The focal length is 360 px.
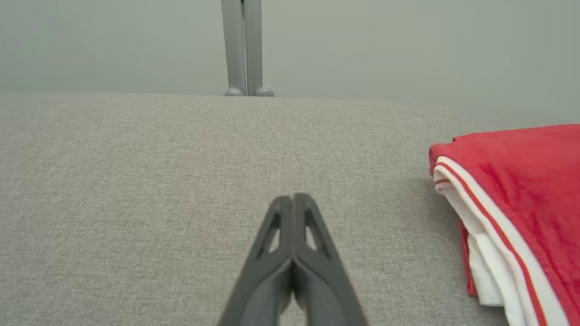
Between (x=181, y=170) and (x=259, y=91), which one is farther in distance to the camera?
(x=259, y=91)

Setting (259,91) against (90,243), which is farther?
(259,91)

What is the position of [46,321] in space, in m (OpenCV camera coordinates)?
(-0.125, 0.081, 0.172)

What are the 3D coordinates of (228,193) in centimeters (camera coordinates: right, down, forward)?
(-4.4, 2.2, 25.2)

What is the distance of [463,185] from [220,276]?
149mm

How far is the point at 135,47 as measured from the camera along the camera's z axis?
0.672 m

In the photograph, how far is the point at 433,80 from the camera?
2.400ft

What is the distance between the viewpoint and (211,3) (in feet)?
2.061

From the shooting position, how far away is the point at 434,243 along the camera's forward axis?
0.224 metres

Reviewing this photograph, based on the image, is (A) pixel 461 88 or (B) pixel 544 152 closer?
(B) pixel 544 152

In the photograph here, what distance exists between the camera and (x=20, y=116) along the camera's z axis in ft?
1.147

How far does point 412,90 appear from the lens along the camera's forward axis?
0.742 m

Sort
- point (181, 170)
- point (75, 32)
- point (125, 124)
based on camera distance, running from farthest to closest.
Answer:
point (75, 32) > point (125, 124) > point (181, 170)

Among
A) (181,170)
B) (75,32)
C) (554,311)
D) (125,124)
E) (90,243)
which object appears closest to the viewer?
(554,311)

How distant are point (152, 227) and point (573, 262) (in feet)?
0.770

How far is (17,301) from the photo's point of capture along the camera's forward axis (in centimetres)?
18.1

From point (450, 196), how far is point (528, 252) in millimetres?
54

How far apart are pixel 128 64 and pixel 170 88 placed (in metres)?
0.090

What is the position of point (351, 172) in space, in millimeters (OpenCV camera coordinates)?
(48, 8, 281)

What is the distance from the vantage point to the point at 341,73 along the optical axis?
717 mm

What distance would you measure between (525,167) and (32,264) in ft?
0.967

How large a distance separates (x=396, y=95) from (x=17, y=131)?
644 mm

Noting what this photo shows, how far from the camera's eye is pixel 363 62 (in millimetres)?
704
